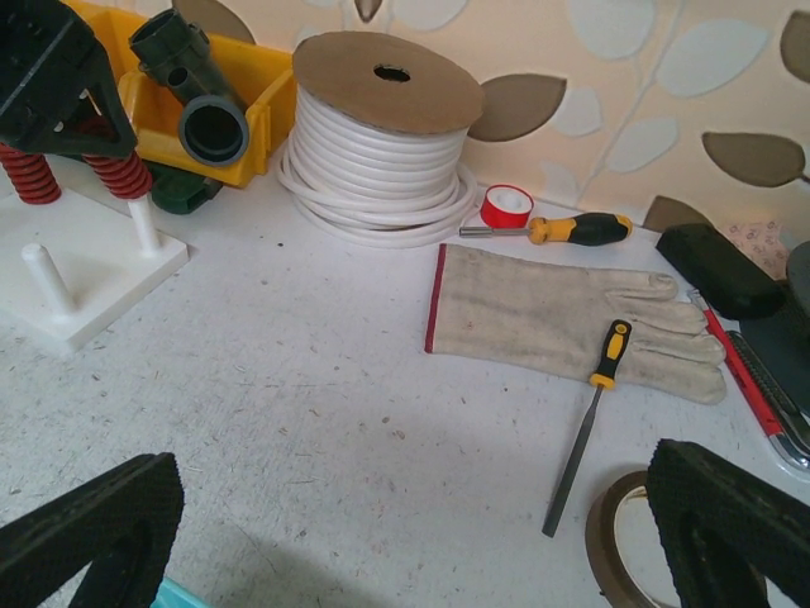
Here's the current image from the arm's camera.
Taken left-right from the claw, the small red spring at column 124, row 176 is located 18.5 centimetres to the left.
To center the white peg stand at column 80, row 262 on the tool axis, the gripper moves 25.0 centimetres to the left and 6.7 centimetres down.
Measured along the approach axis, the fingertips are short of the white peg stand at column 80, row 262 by 26.8 centimetres.
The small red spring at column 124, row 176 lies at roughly 31.6 centimetres from the camera.
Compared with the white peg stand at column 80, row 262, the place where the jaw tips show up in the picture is lower.
